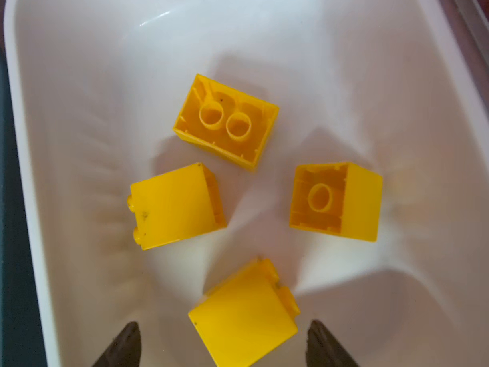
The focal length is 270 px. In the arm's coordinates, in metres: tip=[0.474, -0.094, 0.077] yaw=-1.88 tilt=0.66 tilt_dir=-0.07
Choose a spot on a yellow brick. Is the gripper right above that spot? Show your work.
Yellow brick: pixel (246, 312)
Going straight down, the gripper lands at: (227, 317)
Offset right in the picture ≈ 0.008 m
Offset up in the picture ≈ 0.002 m
Picture right, in the arm's axes = (cos(yaw), sin(yaw)) = (cos(-1.88), sin(-1.88)) = (-0.304, -0.953)
Picture up, in the arm's axes = (-sin(yaw), cos(yaw)) = (0.953, -0.304)
Move = offset right · picture right + offset up · picture up = 0.008 · (-0.304, -0.953) + 0.002 · (0.953, -0.304) = (-0.001, -0.008) m
Target = tip + move = (0.474, -0.094) + (-0.001, -0.008) = (0.473, -0.102) m
Distance to move = √((-0.001)² + (-0.008)²) = 0.008 m
Lined up (within 0.02 m)? 0.008 < 0.02, so yes
